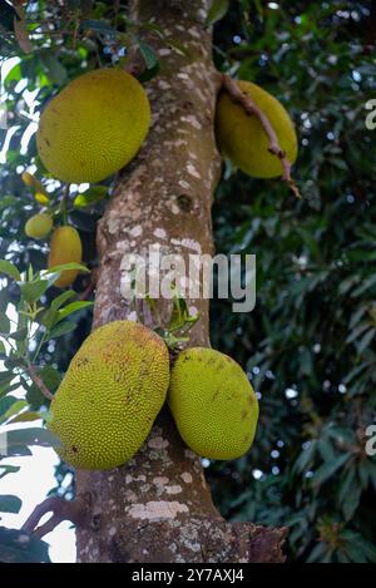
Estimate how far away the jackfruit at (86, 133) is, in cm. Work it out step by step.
Edge pixels: (93, 70), (93, 183)
True span ≈ 18.6 cm
Span in pixels = 183 - 70 = 113 px
Focal length ≈ 800 px
Depth = focal length × true span / span in pixels = 800 × 18.6 / 113 = 131.7 cm
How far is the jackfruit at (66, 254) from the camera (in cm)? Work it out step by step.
Edge pixels: (69, 225), (61, 287)
True span ≈ 11.8 cm
Span in pixels = √((69 - 61)² + (287 - 225)²) = 63 px
Depth = focal length × true span / span in pixels = 800 × 11.8 / 63 = 149.8 cm
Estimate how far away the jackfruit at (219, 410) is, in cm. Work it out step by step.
Edge pixels: (212, 348), (212, 460)
True span ≈ 14.1 cm
Span in pixels = 460 - 348 = 112 px
Depth = focal length × true span / span in pixels = 800 × 14.1 / 112 = 100.7 cm
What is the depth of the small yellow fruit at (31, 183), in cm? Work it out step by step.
Edge pixels: (21, 176), (45, 191)
True span ≈ 5.8 cm
Span in pixels = √((45 - 21)² + (191 - 176)²) = 28 px
Depth = focal length × true span / span in pixels = 800 × 5.8 / 28 = 165.7 cm
